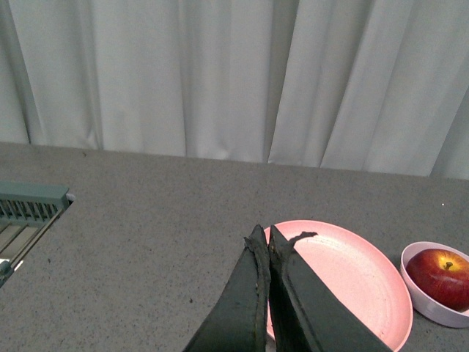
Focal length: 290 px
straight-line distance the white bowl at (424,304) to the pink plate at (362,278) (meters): 0.080
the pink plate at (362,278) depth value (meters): 0.429
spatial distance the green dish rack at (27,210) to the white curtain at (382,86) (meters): 0.774
